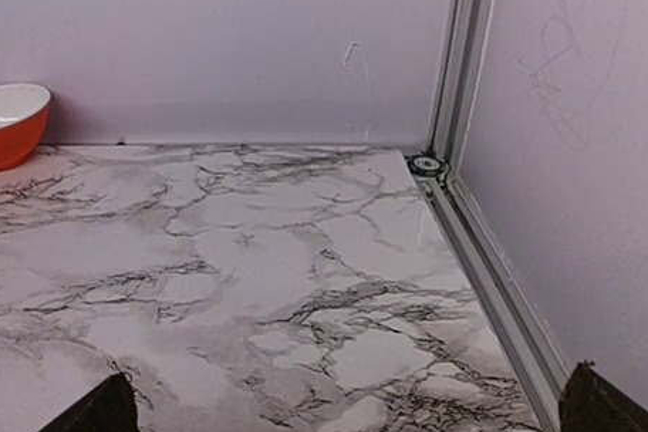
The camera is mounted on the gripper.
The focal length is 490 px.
distance, fingertips to the orange bowl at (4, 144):
15.7 inches.
